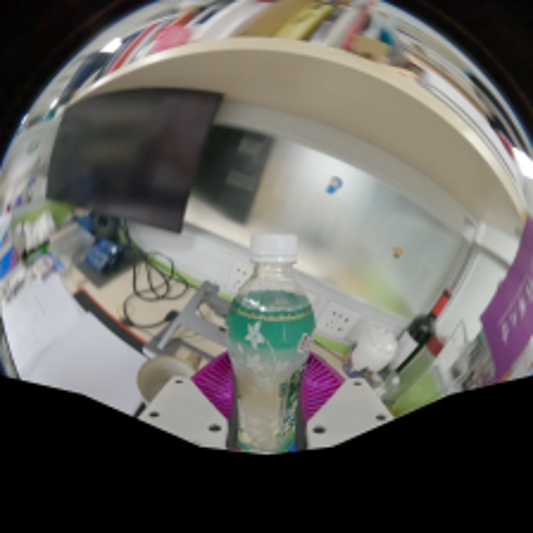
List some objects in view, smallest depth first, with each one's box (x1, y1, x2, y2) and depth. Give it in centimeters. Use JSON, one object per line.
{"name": "beige cup", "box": [138, 355, 195, 402], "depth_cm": 24.0}
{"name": "gray metal stand", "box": [143, 281, 228, 359], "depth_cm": 34.2}
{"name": "wine bottle", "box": [390, 290, 452, 374], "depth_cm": 35.9}
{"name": "blue electronic device", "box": [86, 238, 124, 274], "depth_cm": 42.9}
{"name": "black cable", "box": [119, 221, 190, 328], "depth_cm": 45.9}
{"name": "white power socket", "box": [316, 302, 359, 340], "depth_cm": 46.2}
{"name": "white power socket", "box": [224, 262, 252, 295], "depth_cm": 47.8}

